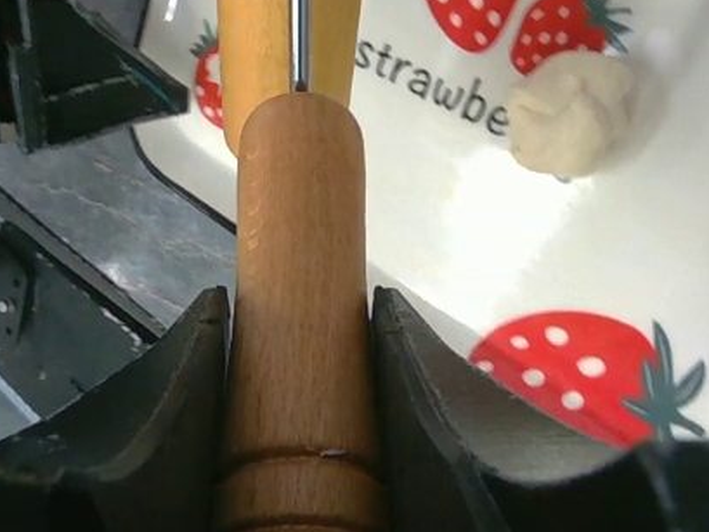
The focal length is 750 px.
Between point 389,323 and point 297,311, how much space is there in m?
0.02

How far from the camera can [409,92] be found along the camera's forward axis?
1.014 ft

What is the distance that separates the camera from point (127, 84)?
0.33m

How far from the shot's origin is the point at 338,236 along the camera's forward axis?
5.43 inches

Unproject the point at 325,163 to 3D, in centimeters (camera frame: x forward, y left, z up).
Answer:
(14.5, 0.6, 2.0)

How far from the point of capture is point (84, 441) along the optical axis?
0.07m

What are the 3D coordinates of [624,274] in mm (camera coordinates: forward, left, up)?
(275, -97, -3)

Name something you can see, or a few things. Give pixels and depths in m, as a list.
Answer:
- dough [571, 113]: 0.244 m

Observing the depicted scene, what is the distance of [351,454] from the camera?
116 mm

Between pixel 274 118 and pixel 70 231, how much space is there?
1.181ft

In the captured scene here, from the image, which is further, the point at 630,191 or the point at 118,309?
the point at 118,309

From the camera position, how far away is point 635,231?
0.27 metres

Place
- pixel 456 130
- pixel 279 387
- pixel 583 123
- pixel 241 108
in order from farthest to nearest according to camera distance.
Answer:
pixel 456 130 > pixel 583 123 > pixel 241 108 > pixel 279 387

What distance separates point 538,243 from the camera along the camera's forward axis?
29.1cm

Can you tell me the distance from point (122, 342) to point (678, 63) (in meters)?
0.34

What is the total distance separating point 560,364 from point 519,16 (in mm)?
133

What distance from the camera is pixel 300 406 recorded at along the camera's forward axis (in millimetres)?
117

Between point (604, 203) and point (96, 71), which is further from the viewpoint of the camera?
point (96, 71)
